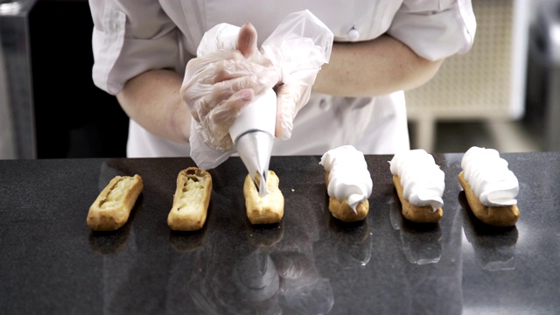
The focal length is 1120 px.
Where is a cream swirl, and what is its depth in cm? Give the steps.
Position in the image: (347, 175)
Opposite edges: (336, 148), (355, 210)
Apparent size = sqrt((355 - 336)^2 + (210 - 148)^2) = 65 px
Real size ≈ 8.6 cm
Distance = focal length * real size / apparent size = 1120 * 8.6 / 65 = 148.2 cm
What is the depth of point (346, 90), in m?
1.867
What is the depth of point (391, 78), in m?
1.890
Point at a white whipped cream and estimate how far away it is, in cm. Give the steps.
Position in the image: (419, 178)
Opposite edges: (402, 152), (439, 207)
Apparent size = sqrt((439 - 402)^2 + (207 - 152)^2) = 66 px
Real size ≈ 8.8 cm
Distance = focal length * real size / apparent size = 1120 * 8.8 / 66 = 149.3 cm
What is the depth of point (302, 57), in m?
1.577
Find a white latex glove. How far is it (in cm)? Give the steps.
Position in the image: (226, 87)
Opposite edges: (199, 132), (255, 31)
Apparent size = sqrt((255 - 199)^2 + (132 - 31)^2) = 115 px
Real size ≈ 15.3 cm
Distance = focal length * real size / apparent size = 1120 * 15.3 / 115 = 149.0 cm
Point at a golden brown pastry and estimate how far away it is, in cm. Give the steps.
Position in the image: (489, 186)
Opposite edges: (472, 146), (507, 226)
Apparent size = sqrt((507 - 472)^2 + (226 - 146)^2) = 87 px
Real size ≈ 11.3 cm
Distance = focal length * real size / apparent size = 1120 * 11.3 / 87 = 145.5 cm
